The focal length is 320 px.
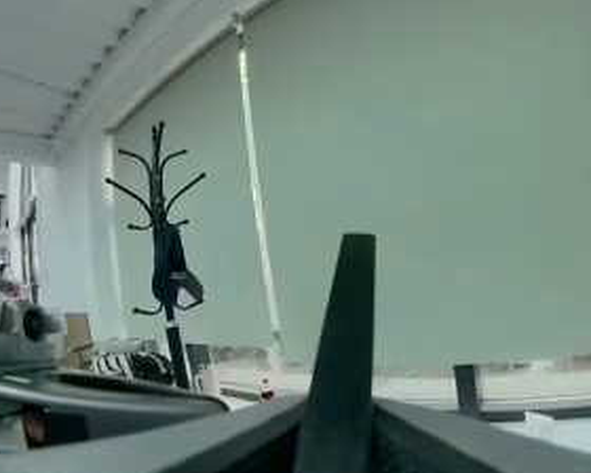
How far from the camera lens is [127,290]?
2456mm

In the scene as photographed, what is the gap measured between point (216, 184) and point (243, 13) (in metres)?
1.002

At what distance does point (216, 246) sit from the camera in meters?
1.763

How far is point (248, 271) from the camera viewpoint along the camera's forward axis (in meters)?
1.619

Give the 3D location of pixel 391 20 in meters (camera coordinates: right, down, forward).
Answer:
(0.379, -0.909, 1.135)

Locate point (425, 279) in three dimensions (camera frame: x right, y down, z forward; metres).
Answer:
(0.466, 0.159, 1.081)

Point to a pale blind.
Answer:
(484, 140)

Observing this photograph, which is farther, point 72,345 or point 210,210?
point 72,345

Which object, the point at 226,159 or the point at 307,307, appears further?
the point at 226,159

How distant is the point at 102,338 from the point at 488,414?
2.777 meters

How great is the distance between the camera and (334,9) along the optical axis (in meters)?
1.299

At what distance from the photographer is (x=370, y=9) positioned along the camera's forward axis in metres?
1.189

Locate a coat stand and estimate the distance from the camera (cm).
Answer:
(163, 254), 111.1 cm

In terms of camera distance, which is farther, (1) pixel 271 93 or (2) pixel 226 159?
(2) pixel 226 159

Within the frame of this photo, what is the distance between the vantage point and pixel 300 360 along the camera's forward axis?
1.427 meters

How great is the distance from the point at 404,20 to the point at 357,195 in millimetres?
761

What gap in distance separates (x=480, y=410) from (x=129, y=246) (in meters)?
2.510

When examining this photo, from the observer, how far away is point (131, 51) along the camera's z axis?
1924mm

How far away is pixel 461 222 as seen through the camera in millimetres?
1003
